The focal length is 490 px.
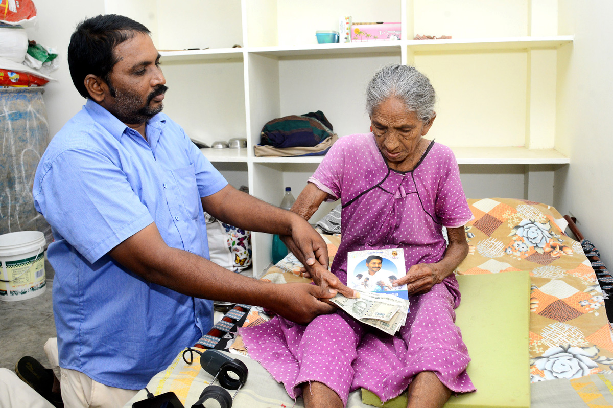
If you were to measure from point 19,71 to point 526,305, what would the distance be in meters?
4.00

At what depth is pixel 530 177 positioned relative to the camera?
352 cm

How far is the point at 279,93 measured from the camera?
3.92m

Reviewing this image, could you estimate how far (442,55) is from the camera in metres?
3.59

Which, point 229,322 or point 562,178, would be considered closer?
point 229,322

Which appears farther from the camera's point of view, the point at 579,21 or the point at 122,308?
the point at 579,21

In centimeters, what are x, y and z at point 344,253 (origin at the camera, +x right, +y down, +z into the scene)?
(17, 22, 217)

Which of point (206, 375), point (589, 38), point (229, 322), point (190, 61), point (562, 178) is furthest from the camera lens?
point (190, 61)

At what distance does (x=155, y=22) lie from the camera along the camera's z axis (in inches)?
155

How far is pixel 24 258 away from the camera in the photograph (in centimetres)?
354

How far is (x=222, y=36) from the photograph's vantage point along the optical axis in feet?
12.7

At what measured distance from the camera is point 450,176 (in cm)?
206

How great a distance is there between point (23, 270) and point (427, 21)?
3.46m

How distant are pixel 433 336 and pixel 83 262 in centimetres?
123

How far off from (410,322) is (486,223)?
1307 millimetres

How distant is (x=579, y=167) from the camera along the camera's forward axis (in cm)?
291

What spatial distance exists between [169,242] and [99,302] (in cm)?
32

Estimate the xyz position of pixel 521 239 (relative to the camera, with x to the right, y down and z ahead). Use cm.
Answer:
(123, 20, 279)

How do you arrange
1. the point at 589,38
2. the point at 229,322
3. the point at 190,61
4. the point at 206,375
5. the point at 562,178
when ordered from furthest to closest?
the point at 190,61 > the point at 562,178 > the point at 589,38 > the point at 229,322 > the point at 206,375

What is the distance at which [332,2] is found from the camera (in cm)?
368

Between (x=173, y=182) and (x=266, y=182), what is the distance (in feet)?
5.86

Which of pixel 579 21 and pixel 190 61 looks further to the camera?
pixel 190 61

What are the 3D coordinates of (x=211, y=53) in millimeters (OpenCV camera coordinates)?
(-639, -1009, 3281)
